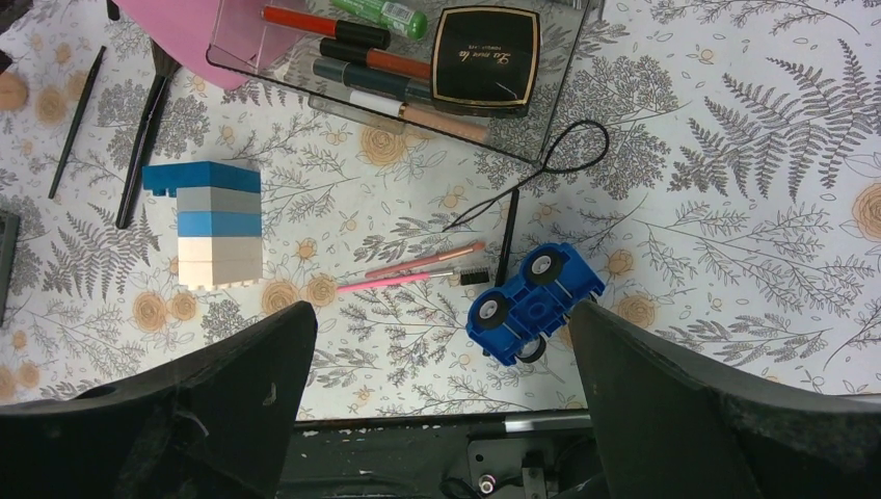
Rotating the picture 90 degrees counterclockwise, which would sit farther left, the thin brush located at column 148, row 137 or the compact located at column 484, row 54?
Answer: the compact
Which way should the wrist camera pan, left or right, to push the thin brush located at column 148, row 137 out of the image soonest?
Answer: right
As the camera sees it, on which side, left or right, is the blue toy car located at column 522, row 311 free to be touched without a sideways swipe also catching the thin brush located at column 148, row 137?
Answer: right
